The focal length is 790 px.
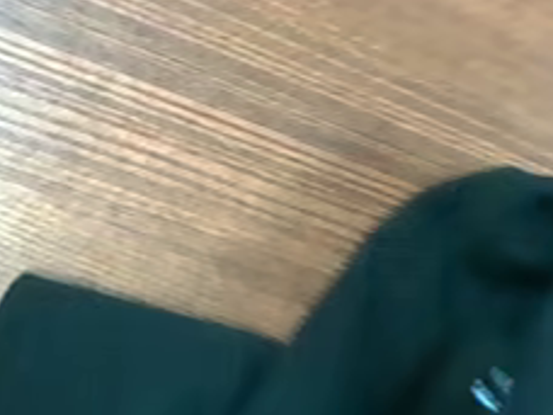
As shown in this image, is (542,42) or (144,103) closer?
(144,103)

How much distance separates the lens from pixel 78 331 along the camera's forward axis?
19.2 centimetres

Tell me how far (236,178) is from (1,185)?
2.29 inches

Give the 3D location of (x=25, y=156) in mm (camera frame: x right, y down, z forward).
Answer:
(-61, -12, 196)

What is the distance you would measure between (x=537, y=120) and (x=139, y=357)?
0.14 m

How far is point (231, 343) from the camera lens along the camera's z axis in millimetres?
200

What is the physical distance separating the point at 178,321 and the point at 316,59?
0.08m

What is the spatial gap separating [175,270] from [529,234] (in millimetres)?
101

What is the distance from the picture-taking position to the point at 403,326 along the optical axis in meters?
0.21

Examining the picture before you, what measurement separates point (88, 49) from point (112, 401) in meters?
0.09

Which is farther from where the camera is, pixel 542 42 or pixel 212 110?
pixel 542 42

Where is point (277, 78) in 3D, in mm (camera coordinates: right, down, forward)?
(1, -34, 216)

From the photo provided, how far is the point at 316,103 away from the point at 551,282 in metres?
0.08

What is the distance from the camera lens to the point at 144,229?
0.20m

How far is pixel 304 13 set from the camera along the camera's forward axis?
0.726 feet

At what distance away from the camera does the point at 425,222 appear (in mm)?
219

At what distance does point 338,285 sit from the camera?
21.1 centimetres

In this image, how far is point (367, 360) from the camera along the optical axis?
205 millimetres

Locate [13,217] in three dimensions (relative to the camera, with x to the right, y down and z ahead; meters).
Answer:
(-0.063, 0.003, 0.193)

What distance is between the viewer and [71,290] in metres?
0.19

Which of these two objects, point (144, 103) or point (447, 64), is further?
point (447, 64)
